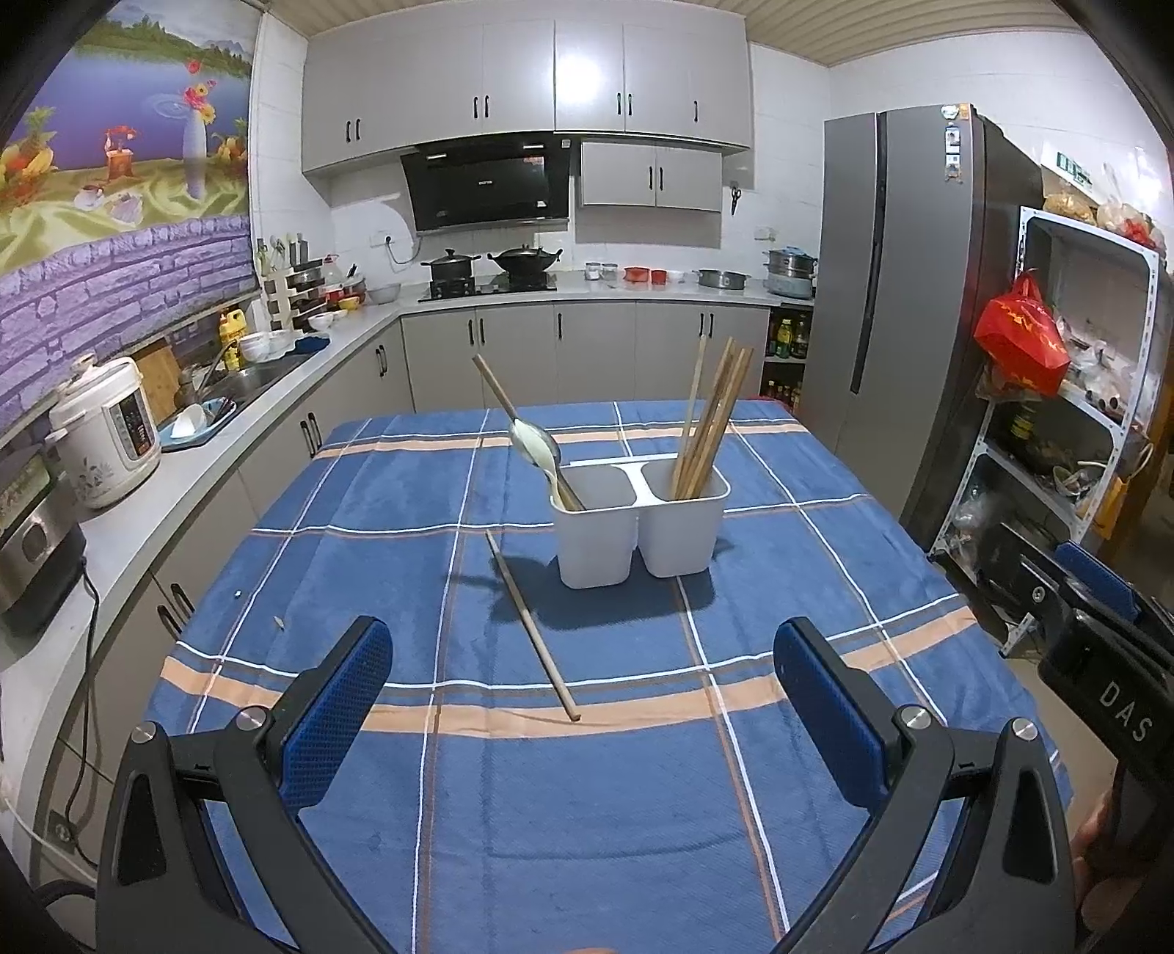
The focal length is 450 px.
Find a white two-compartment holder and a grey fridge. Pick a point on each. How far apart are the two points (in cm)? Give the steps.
White two-compartment holder: pixel (629, 511), depth ≈ 35.9 cm
Grey fridge: pixel (907, 428), depth ≈ 133.0 cm
Gap across the image ≈ 116.4 cm
Depth gap = 133.0 - 35.9 = 97.1 cm
Total distance = sqrt(gap across the image^2 + depth gap^2) = sqrt(116.4^2 + 97.1^2) = 151.6 cm
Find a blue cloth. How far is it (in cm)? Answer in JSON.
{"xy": [687, 816], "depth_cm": 22.8}
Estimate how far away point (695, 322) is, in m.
2.205
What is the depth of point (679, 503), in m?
0.363
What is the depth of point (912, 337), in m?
1.221
